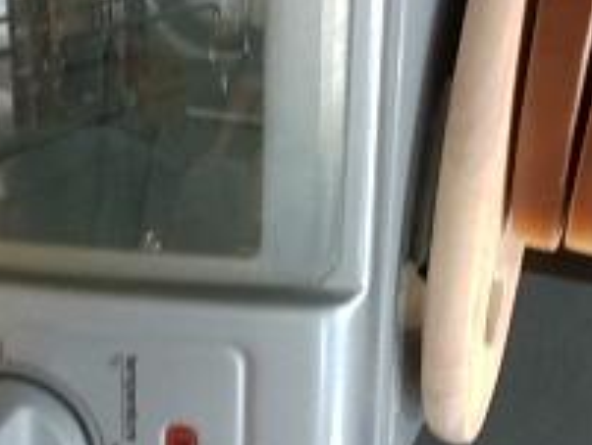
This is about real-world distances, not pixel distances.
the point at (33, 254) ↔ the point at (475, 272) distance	0.098 meters
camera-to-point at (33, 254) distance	0.199 meters
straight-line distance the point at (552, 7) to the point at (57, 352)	0.134 meters
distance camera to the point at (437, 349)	0.207 meters
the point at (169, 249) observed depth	0.197 meters
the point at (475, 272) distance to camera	0.202 meters
